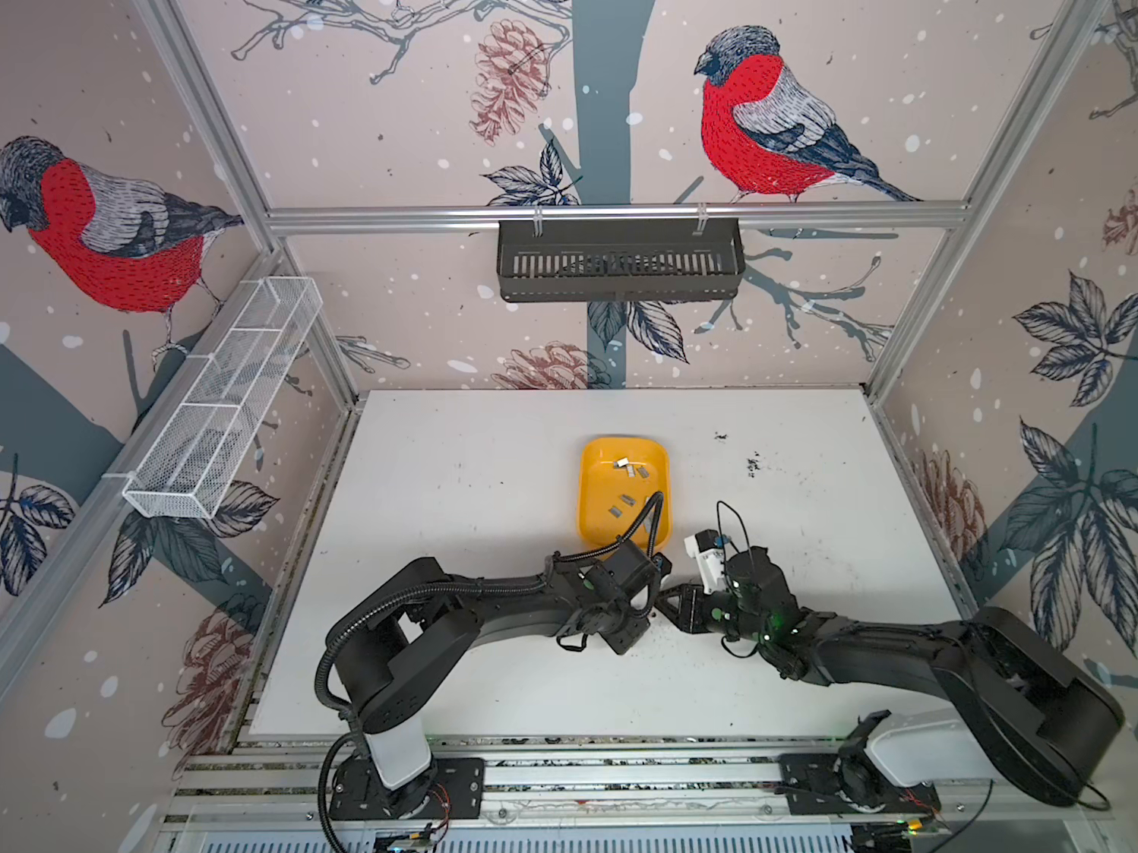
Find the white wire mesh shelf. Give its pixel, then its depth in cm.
(223, 391), 80.6 cm
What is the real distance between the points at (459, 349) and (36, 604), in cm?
78.8
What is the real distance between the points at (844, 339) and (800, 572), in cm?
52.5
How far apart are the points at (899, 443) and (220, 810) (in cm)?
134.3
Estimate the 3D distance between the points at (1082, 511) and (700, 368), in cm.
68.7
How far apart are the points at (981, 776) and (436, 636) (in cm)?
51.5
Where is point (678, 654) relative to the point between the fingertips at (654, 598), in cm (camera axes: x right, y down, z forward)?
3.7, 8.7, -0.1
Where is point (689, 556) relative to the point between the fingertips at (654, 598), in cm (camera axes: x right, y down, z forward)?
4.7, -7.6, -4.1
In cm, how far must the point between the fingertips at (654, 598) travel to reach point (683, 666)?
11.2
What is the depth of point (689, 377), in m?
1.25
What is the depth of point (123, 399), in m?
0.70
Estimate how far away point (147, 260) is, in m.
0.73
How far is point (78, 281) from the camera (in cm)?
63.1
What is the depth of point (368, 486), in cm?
109.0
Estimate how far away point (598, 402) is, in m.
1.27
